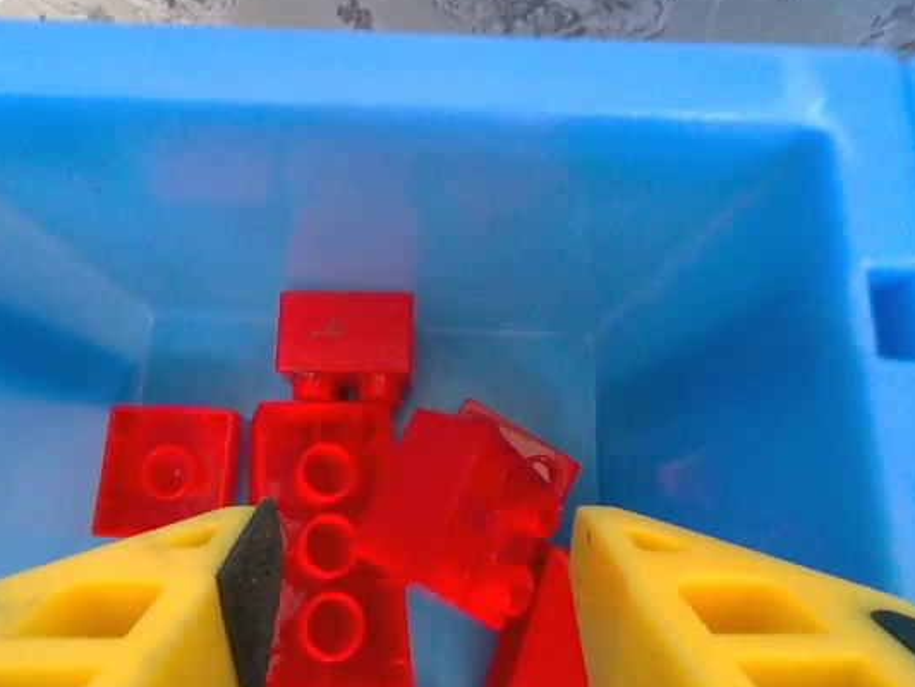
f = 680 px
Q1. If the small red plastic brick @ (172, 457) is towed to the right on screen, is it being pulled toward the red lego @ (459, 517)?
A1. yes

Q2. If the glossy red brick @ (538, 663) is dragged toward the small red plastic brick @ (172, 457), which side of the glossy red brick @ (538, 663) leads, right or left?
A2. left

